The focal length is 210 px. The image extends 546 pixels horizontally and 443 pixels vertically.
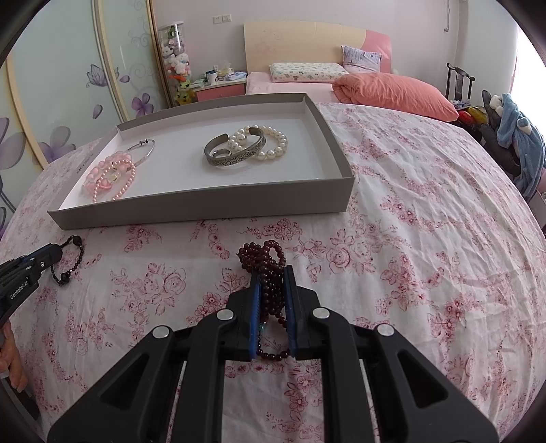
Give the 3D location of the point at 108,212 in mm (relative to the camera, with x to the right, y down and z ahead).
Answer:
(-144, -7, 143)

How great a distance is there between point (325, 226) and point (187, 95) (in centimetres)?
207.6

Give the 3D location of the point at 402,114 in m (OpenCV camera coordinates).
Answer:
(0.252, -0.207, 0.312)

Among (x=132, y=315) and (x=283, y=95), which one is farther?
(x=283, y=95)

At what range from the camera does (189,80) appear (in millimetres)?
1614

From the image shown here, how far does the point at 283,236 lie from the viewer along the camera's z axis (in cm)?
14.8

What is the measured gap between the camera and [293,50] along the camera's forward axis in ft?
4.857

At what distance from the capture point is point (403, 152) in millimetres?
217

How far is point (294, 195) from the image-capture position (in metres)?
0.140

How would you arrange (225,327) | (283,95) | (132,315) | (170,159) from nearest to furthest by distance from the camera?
(225,327)
(132,315)
(170,159)
(283,95)

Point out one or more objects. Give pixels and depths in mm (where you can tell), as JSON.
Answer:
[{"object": "shallow grey box", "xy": [205, 208], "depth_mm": 146}, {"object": "white pearl bracelet", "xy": [273, 143]}, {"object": "engraved silver cuff", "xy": [237, 156], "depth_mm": 190}, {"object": "bunched dark red bead bracelet", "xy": [263, 257]}, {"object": "floral cloth", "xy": [427, 222], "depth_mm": 148}, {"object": "blue garment", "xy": [519, 136]}]

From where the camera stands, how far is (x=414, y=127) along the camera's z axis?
0.272m

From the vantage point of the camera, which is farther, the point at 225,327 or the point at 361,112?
the point at 361,112

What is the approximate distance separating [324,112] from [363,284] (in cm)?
27.0

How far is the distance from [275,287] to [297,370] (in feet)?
0.160

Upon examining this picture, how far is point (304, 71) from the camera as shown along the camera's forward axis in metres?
1.353

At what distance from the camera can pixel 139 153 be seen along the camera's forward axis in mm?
242

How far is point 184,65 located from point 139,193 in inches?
79.14
